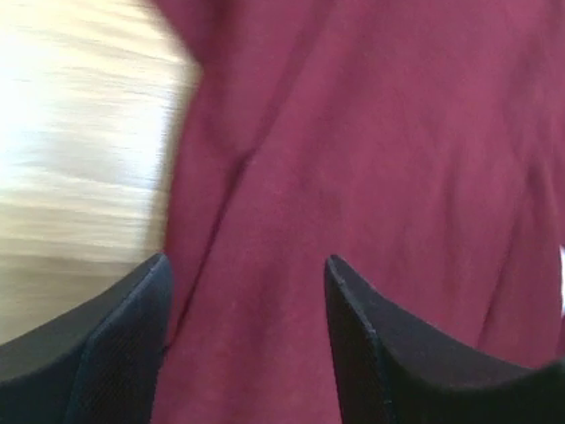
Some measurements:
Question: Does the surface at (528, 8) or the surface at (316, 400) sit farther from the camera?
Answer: surface at (528, 8)

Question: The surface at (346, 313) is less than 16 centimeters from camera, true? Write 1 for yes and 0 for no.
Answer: 1

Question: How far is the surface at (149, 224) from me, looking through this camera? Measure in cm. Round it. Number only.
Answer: 19

